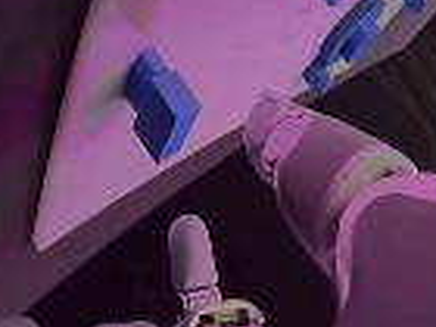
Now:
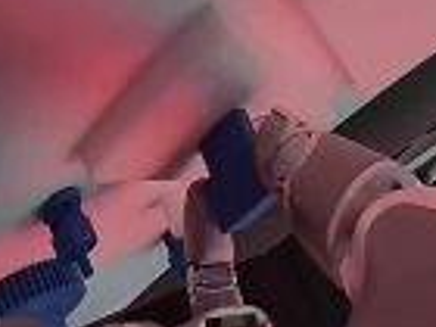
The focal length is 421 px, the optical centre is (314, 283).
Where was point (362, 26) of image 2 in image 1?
out of view
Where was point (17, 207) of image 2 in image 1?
out of view
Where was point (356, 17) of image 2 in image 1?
out of view
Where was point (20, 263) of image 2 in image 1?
out of view
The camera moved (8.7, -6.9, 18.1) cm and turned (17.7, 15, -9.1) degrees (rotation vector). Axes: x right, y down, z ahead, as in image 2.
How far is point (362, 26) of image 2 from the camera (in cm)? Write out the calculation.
Same point in image 1: out of view, so can't triangulate
Estimated depth ≈ 12.5 cm
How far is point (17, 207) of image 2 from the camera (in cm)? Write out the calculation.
Same point in image 1: out of view, so can't triangulate
Estimated depth ≈ 10.1 cm
